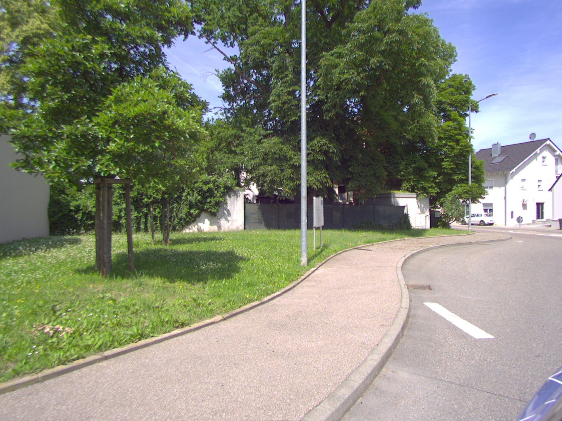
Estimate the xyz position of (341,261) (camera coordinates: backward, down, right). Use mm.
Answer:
(-9399, 1330, 1638)

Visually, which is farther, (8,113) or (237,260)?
(237,260)

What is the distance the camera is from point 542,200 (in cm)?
4136

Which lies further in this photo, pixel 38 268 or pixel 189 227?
pixel 189 227

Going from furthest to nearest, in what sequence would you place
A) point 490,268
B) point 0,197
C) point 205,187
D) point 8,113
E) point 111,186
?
point 205,187 → point 0,197 → point 490,268 → point 111,186 → point 8,113

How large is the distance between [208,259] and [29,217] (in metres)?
10.8

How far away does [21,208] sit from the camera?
13446 millimetres

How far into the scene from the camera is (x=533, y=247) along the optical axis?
14.2 meters

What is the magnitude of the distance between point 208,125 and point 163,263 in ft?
9.46

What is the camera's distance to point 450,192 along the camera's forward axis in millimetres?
23491

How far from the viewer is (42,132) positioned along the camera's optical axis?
16.3 ft

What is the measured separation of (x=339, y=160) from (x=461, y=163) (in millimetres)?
10860

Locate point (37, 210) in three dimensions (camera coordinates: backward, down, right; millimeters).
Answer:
(-15117, 5, -10573)

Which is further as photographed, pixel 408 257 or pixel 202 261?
pixel 408 257

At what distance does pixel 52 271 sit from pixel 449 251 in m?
12.4

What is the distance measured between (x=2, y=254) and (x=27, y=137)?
18.2 ft

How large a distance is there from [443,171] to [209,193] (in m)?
16.1

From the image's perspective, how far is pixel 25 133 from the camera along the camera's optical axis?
4.89 meters

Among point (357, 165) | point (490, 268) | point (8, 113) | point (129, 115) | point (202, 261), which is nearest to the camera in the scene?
point (129, 115)

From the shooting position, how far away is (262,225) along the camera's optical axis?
1939cm

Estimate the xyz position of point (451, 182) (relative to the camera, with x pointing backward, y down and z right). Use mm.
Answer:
(-24136, -1845, 11822)

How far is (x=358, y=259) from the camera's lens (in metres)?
9.97

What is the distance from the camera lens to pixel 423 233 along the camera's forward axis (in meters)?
18.3
